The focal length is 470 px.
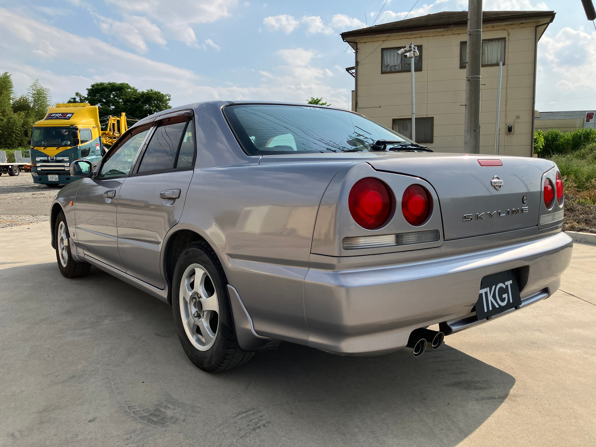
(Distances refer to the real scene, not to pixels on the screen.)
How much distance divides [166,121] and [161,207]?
72 centimetres

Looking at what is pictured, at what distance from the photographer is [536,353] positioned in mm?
2816

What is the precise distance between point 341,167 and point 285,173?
0.29 meters

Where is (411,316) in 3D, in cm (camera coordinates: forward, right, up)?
(183, 45, -37)

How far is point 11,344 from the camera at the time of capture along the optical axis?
9.73 ft

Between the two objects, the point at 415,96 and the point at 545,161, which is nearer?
the point at 545,161

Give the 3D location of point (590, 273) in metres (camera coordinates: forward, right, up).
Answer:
(4.71, 2.95, -0.50)

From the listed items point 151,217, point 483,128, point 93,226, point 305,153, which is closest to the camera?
point 305,153

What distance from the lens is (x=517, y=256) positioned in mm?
2211

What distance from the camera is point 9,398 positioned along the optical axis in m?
2.28

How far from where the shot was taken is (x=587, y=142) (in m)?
31.7

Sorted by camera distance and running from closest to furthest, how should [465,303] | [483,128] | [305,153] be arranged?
[465,303]
[305,153]
[483,128]

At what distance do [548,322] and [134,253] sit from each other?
2.96m

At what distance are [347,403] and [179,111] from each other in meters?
2.03

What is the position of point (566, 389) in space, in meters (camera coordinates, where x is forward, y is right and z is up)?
(2.34, 1.35, -0.83)

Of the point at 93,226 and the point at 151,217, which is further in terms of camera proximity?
the point at 93,226

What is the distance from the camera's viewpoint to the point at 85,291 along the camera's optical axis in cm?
422

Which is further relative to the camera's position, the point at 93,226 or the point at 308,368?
the point at 93,226

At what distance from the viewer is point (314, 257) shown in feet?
5.98

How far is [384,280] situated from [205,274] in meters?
1.08

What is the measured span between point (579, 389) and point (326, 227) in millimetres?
1642

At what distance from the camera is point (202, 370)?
2.52m

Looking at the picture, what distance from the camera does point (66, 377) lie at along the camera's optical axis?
8.16ft
